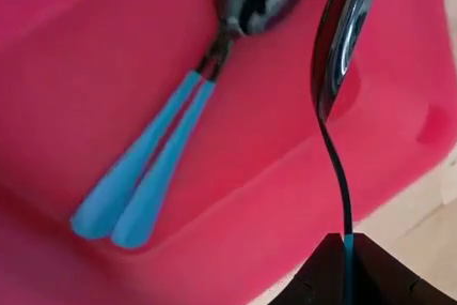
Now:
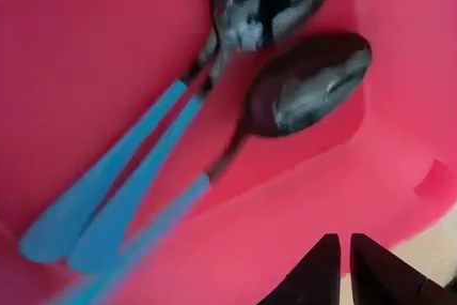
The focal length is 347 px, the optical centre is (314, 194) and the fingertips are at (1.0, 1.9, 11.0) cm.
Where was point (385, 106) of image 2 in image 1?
[377, 69]
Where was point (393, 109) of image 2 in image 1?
[384, 68]
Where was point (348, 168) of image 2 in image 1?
[355, 133]
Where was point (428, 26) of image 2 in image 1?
out of view
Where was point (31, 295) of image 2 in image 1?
[85, 272]
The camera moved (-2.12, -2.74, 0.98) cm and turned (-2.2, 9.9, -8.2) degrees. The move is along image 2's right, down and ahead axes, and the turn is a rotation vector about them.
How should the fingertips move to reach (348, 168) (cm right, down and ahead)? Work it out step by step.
Same point in image 1: (355, 133)
Lens distortion: small
Without the rotation = (355, 133) rotated by (2.2, -9.9, 8.2) degrees = (304, 122)
Shift in y = 122 - 168 = -46 px
Pixels from centre = 122 - 194 = -72 px
Depth = (focal length · move down - pixels from centre · move ahead) / shift = (347 · (-2.74) - (-72) · 0.98) / (-46) = (-950.78 - (-70.56)) / (-46) = -880.22 / (-46) = 19.1 cm
Right of the camera = (x - centre x) · depth / focal length = (348 - 314) · 19.1 / 347 = 1.9 cm
Down from the camera = (y - centre y) · depth / focal length = (168 - 194) · 19.1 / 347 = -1.4 cm
Offset = (right, down, depth) - fingertips = (1.9, -1.4, 19.1) - (1.0, 1.9, 11.0) = (0.9, -3.3, 8.1) cm
Between the fingers? no
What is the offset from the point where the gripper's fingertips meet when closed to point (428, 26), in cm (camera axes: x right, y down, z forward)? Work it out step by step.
Same point in image 1: out of view, so can't triangulate
Depth ≈ 12.5 cm
Right of the camera = (x - centre x) · depth / focal length = (428 - 314) · 12.5 / 347 = 4.1 cm
Down from the camera = (y - centre y) · depth / focal length = (26 - 194) · 12.5 / 347 = -6.1 cm
Offset = (right, down, depth) - fingertips = (4.1, -6.1, 12.5) - (1.0, 1.9, 11.0) = (3.1, -8.0, 1.5) cm
Between the fingers? no
